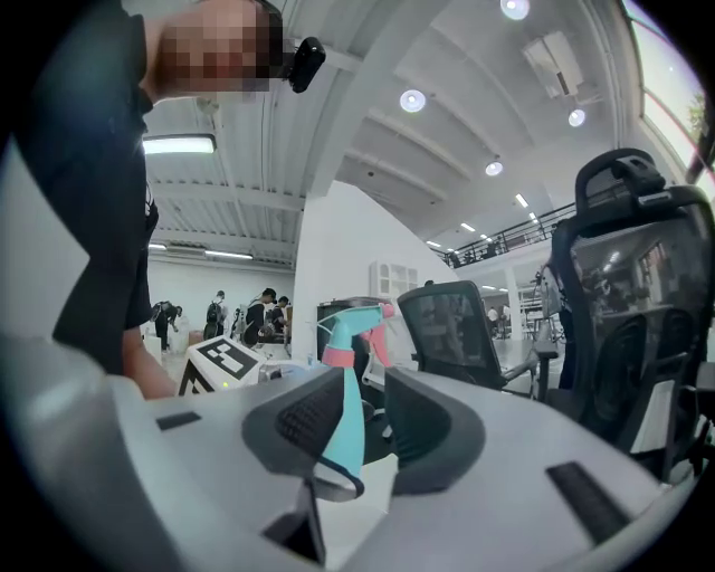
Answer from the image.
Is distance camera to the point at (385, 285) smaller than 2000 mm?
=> no
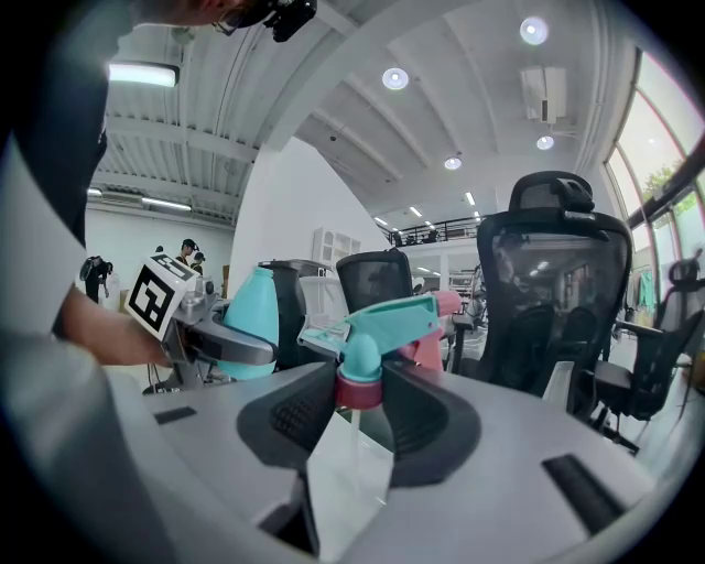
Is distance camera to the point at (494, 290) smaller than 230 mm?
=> no
